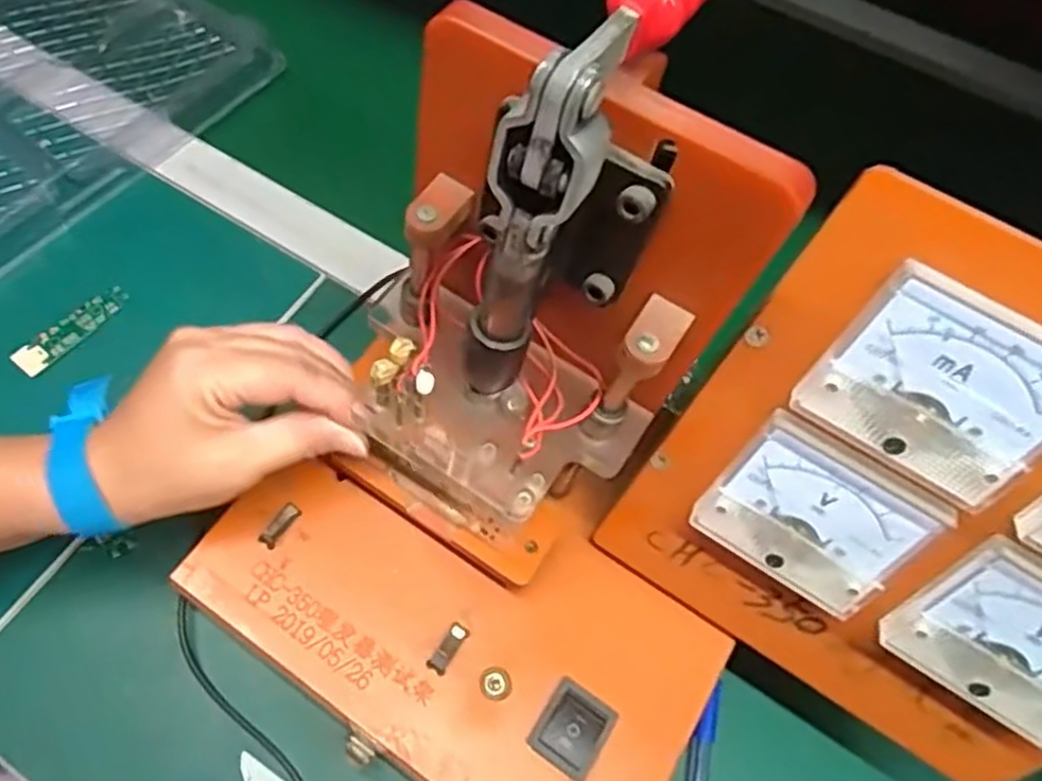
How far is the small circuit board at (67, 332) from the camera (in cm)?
44.5
